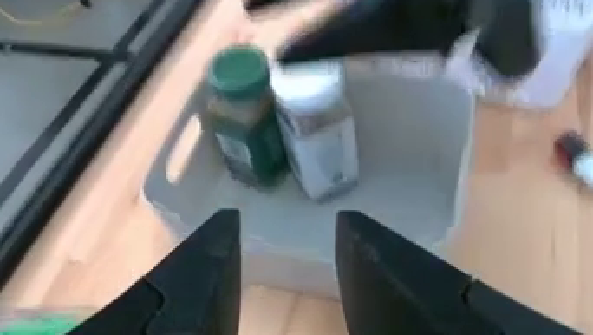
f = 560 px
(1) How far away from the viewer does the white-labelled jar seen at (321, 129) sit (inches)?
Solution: It's roughly 14.5 inches from the lens.
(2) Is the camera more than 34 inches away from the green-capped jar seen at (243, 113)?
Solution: No.
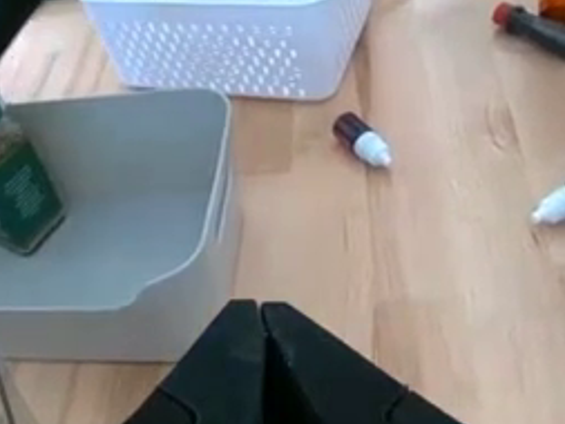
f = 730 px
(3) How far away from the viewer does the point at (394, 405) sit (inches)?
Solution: It's roughly 2.9 inches from the lens.
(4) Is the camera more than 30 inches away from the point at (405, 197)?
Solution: No.
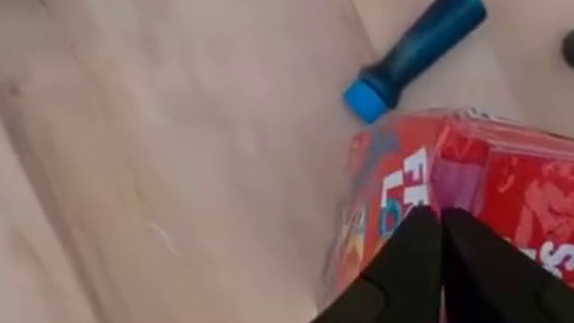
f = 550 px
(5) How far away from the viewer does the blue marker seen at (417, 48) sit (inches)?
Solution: It's roughly 8.0 inches from the lens.
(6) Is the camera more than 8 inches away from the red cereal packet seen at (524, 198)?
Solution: No.
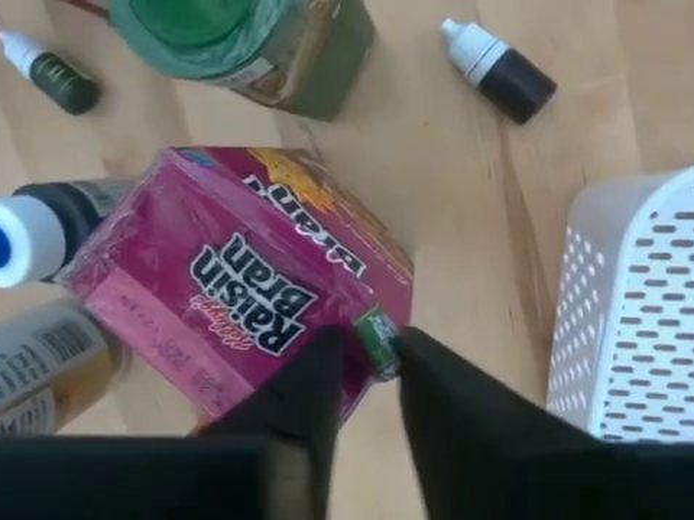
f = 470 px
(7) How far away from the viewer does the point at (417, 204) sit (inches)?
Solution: It's roughly 8.0 inches from the lens.
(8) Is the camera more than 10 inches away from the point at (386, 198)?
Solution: No.
